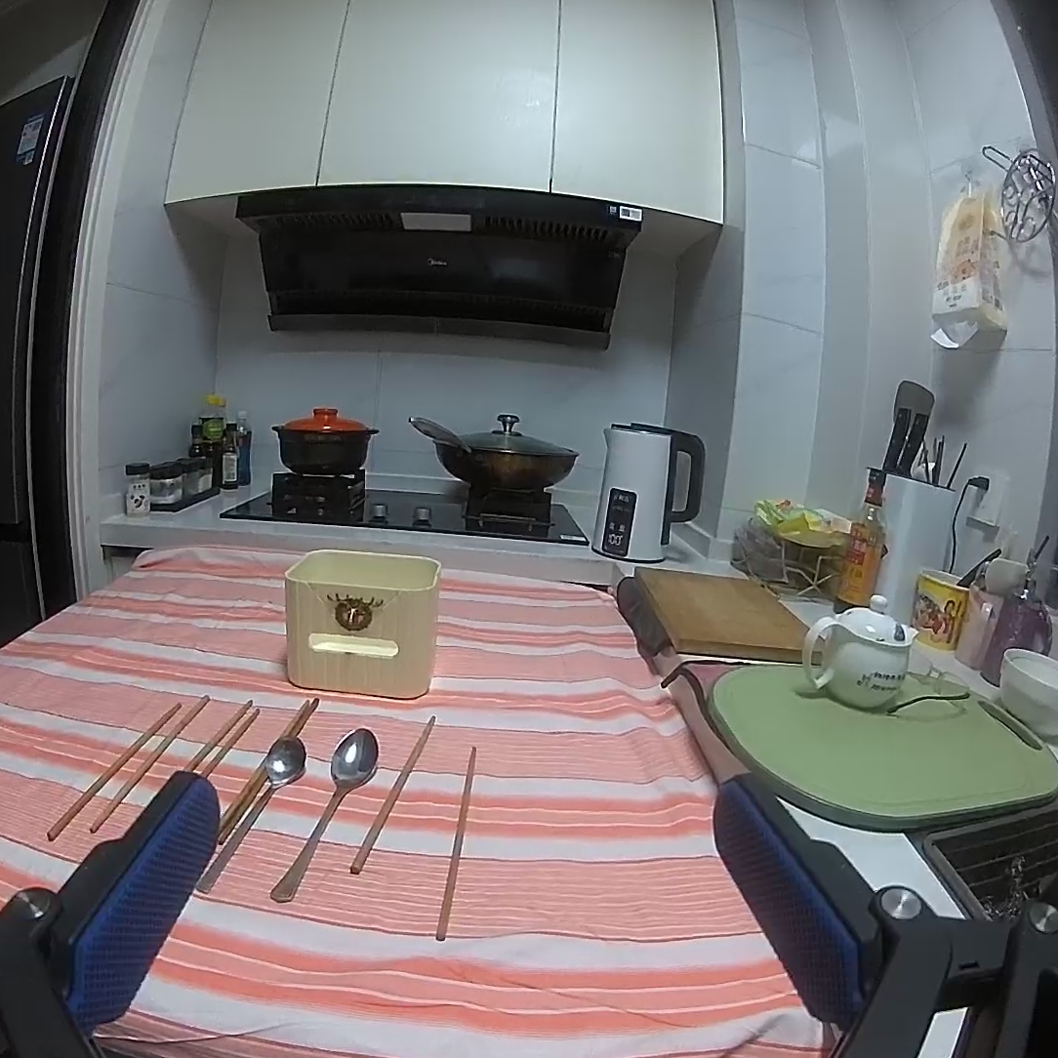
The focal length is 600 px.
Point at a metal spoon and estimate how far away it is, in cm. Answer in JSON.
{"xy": [352, 765], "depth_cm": 49.4}
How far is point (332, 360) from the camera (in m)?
1.51
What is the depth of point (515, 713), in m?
0.62
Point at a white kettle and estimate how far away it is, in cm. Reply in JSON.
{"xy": [633, 514], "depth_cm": 102.6}
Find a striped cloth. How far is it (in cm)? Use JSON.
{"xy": [607, 972], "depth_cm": 30.9}
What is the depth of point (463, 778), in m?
0.51
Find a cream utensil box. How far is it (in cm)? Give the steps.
Pixel: (357, 611)
Edge pixels: (286, 618), (436, 629)
Apparent span = sqrt((436 - 286)^2 + (629 - 618)^2) = 150 px
Physical span: about 16.1 cm
Depth = focal length * physical span / apparent span = 600 * 16.1 / 150 = 64.4 cm
